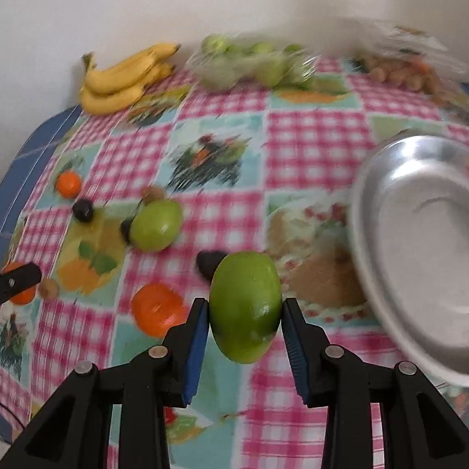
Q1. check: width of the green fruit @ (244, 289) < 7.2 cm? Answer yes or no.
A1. Yes.

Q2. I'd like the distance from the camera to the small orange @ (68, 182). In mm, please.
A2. It's 270 mm away.

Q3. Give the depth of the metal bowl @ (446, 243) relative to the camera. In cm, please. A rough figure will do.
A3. Estimated at 17 cm.

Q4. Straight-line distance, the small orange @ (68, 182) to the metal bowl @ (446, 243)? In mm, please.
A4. Roughly 439 mm in a straight line.

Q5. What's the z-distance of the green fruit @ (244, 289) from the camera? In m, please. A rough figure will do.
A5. It's 0.11 m away.

